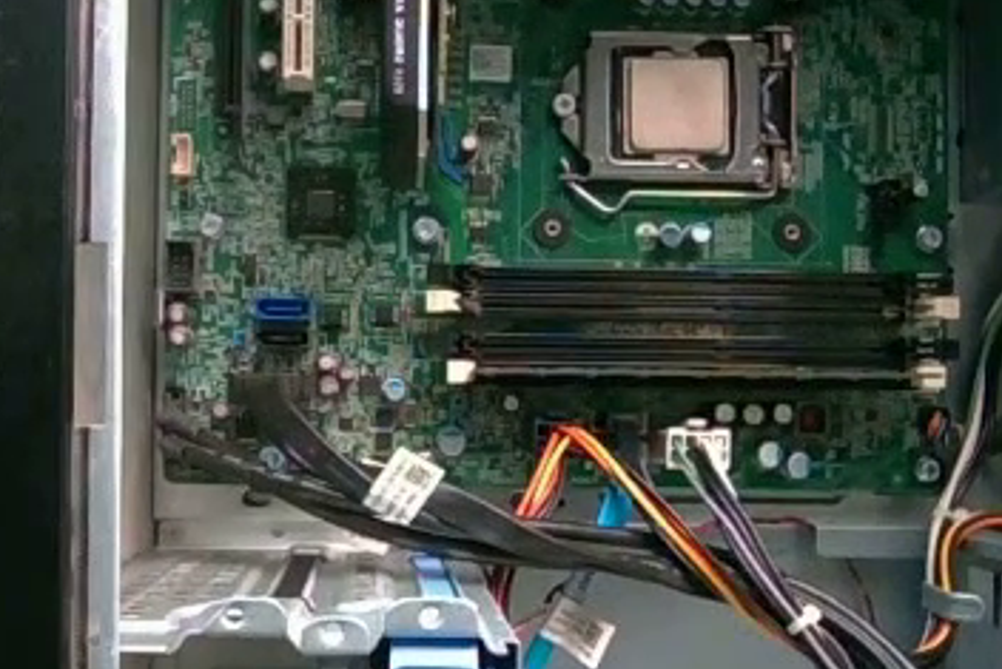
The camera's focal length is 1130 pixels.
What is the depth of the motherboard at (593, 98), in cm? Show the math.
Real span ≈ 24.3 cm
Opposite edges: (170, 90), (950, 106)
Span in the image = sqrt((950 - 170)^2 + (106 - 90)^2) = 780 px
Distance = focal length * real span / span in the image = 1130 * 24.3 / 780 = 35.2 cm
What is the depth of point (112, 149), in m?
0.196
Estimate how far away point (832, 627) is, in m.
0.296
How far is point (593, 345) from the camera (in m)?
0.338
